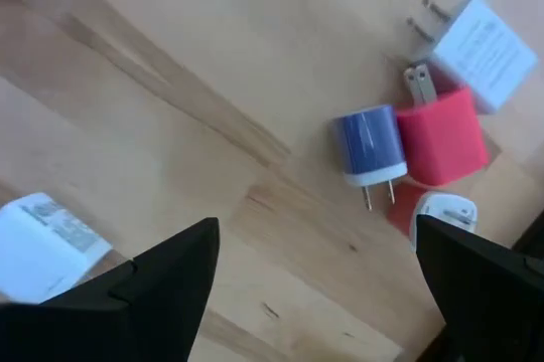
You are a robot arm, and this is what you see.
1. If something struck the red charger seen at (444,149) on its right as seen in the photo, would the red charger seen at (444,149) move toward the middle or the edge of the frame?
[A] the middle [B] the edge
A
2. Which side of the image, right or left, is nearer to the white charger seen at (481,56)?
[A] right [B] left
A
